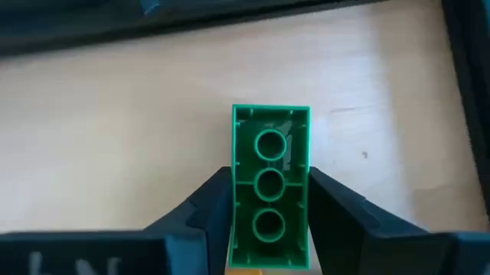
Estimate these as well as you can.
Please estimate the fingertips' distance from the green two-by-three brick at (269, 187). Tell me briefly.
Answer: 1.5cm, roughly.
